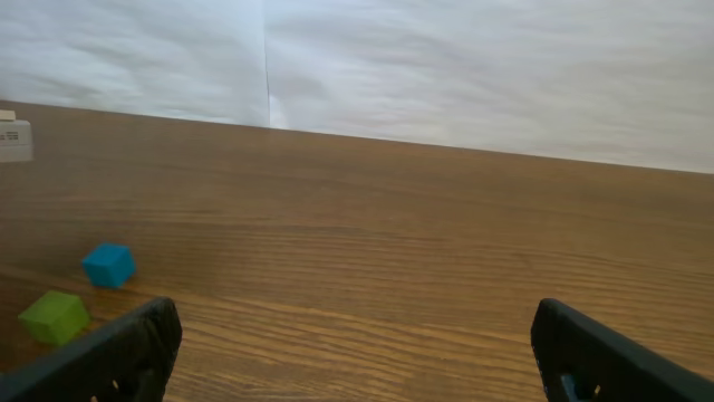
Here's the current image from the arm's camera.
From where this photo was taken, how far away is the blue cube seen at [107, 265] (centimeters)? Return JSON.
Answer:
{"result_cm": 31}
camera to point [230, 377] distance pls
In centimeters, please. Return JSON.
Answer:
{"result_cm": 26}
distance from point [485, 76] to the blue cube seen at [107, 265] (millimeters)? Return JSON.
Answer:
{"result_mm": 538}
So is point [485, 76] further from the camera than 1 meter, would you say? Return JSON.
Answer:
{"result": false}
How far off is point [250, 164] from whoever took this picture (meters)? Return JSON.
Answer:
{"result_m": 0.53}
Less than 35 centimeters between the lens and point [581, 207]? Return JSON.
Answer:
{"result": false}
